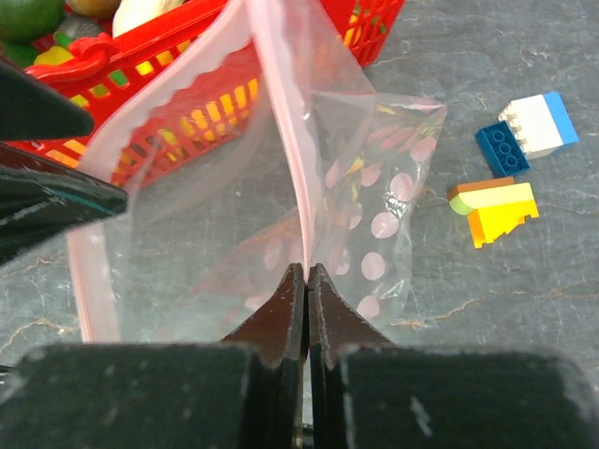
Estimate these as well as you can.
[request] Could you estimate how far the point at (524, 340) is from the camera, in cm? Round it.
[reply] 42 centimeters
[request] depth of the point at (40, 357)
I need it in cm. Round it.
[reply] 3 centimeters
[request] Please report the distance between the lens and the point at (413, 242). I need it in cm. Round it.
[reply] 44 centimeters
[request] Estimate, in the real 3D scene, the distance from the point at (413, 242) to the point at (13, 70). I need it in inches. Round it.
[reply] 15 inches
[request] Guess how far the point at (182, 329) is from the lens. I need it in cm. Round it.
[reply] 42 centimeters
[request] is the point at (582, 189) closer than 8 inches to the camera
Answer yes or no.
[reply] no
